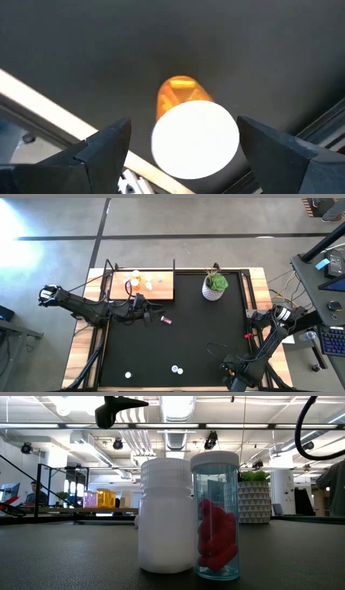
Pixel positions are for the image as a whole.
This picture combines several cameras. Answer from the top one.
Relative to the jaws and in their own frame, the white cap at pixel (x=195, y=138) is 2 millimeters right, 1 millimeter down and 12 millimeters back.
